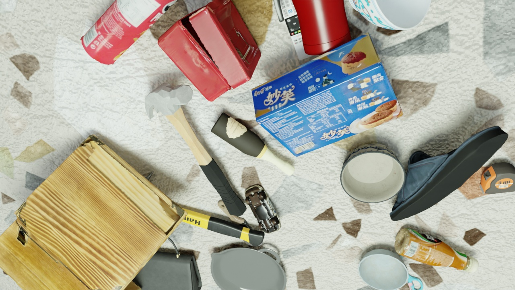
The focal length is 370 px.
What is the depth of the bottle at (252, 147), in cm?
73.4
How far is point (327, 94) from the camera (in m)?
0.579
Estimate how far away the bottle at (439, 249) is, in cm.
77.7
